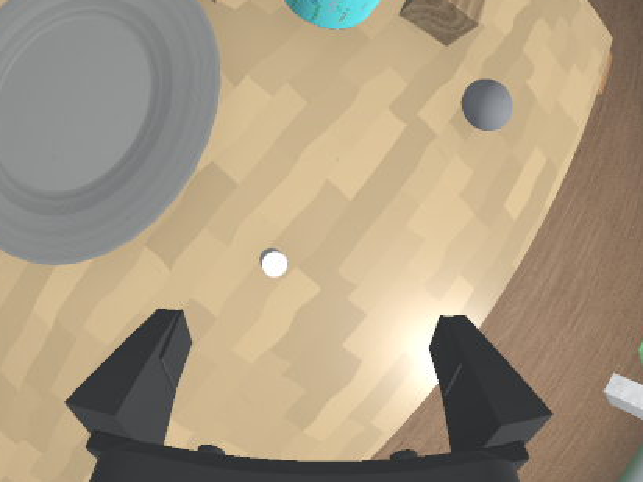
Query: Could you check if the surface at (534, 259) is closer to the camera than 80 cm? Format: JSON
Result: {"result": false}
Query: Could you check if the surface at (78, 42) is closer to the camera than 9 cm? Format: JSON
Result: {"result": false}
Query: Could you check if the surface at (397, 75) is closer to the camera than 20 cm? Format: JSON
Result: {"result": false}
